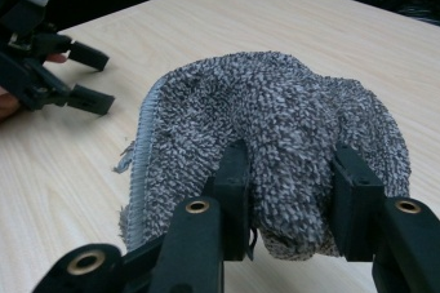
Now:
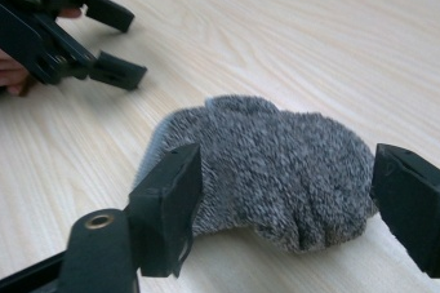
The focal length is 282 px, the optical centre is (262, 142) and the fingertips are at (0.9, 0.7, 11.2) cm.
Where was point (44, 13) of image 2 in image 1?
[32, 57]
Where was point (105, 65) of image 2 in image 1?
[78, 94]
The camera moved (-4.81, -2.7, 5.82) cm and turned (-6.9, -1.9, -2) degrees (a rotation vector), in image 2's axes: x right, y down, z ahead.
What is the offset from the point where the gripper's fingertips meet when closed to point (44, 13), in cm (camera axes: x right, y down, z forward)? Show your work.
In image 1: (32, 57)
Lens distortion: small
Without the rotation = (32, 57) rotated by (6.9, 1.9, 2) degrees = (41, 13)
Parallax in x = 41 − 44 = -3 px, too small to triangulate
Estimated depth ≈ 20.9 cm
Right of the camera ≈ -16.4 cm
Down from the camera ≈ -9.7 cm
From the fingertips = (right, down, depth) − fingertips = (-16.4, -9.7, 20.9) − (0.9, 0.7, 11.2) = (-17.3, -10.4, 9.7) cm
Between the fingers? no
